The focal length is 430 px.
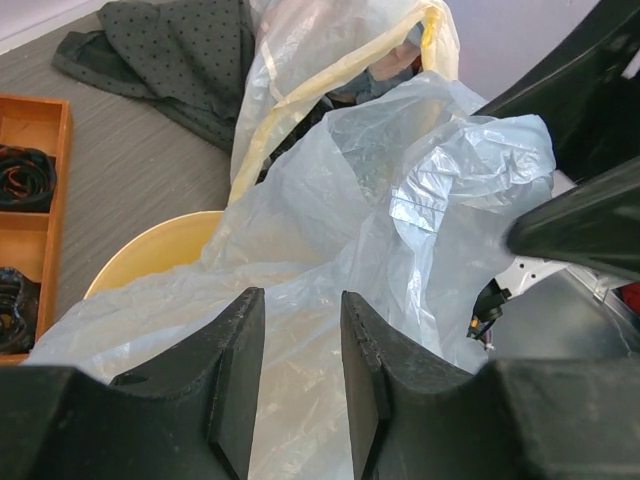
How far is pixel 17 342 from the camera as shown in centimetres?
44.2

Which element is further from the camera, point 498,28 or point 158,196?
point 498,28

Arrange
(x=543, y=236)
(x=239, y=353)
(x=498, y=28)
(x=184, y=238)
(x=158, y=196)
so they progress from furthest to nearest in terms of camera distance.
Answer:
1. (x=498, y=28)
2. (x=158, y=196)
3. (x=184, y=238)
4. (x=543, y=236)
5. (x=239, y=353)

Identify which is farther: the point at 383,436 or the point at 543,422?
the point at 383,436

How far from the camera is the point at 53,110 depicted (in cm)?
58.0

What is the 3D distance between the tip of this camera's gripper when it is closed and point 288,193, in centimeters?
14.9

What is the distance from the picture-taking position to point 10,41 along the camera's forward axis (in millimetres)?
631

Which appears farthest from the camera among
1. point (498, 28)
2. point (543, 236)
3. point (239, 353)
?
point (498, 28)

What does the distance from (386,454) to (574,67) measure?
181mm

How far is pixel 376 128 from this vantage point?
292 mm

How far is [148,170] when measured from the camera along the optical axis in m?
0.63

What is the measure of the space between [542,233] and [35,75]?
0.73 m

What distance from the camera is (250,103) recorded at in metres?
0.59

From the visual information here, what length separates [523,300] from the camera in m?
0.78

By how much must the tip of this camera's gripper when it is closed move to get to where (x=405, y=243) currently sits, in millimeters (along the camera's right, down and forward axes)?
(35, -18, -5)

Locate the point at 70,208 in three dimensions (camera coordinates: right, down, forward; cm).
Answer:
(-33.8, -4.3, 57.2)

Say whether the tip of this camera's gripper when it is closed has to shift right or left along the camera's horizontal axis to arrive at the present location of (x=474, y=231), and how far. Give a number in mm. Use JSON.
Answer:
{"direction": "right", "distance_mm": 62}

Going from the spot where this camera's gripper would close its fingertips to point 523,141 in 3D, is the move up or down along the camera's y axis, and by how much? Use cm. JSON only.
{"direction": "up", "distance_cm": 5.3}

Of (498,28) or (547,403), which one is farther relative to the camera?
(498,28)

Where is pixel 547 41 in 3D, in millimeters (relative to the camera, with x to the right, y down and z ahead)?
(342, -299, 656)

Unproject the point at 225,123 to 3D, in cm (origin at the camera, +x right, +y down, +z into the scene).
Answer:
(-15.0, -18.4, 68.0)

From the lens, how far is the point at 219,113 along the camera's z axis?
0.68m

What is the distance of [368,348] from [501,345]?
0.71 metres

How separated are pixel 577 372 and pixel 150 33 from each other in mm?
748

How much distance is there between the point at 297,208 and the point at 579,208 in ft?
0.57

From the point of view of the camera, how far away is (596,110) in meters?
0.20

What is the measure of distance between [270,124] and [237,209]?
27.7 cm
